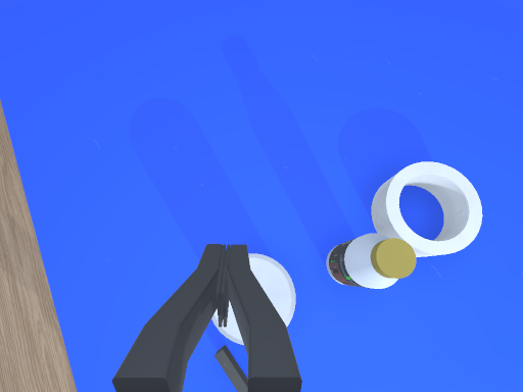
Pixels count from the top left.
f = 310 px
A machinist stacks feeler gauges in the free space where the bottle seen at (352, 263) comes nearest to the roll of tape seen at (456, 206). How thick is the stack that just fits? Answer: 2.9 cm.
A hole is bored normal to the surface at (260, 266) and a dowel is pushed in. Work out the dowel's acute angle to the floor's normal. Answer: 0°.
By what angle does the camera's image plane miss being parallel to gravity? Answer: 76°.
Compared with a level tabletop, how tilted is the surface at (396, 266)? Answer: 0°.
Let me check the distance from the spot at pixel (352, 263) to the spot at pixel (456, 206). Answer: 17.9 cm.
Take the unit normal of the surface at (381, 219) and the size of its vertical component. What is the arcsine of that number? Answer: 0°.
